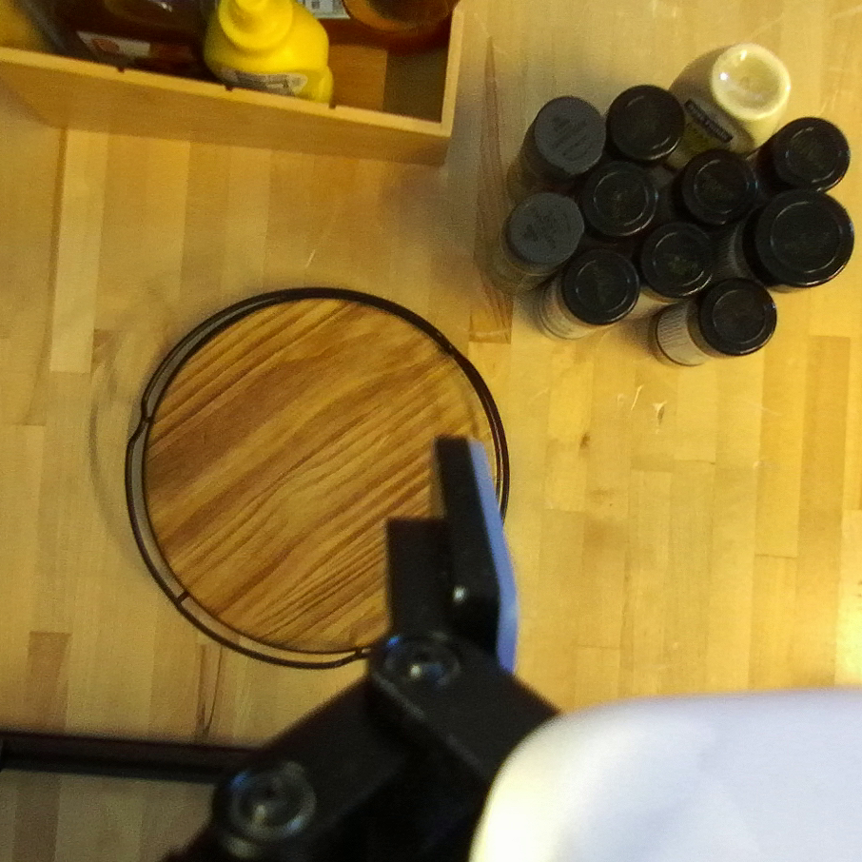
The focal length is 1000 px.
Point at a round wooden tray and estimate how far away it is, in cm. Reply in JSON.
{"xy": [309, 391], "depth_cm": 64.8}
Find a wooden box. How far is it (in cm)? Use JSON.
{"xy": [385, 120], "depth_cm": 60.4}
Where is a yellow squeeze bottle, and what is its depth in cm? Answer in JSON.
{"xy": [264, 38], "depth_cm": 53.7}
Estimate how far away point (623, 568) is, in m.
0.67
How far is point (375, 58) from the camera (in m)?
0.66
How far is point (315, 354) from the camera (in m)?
0.65
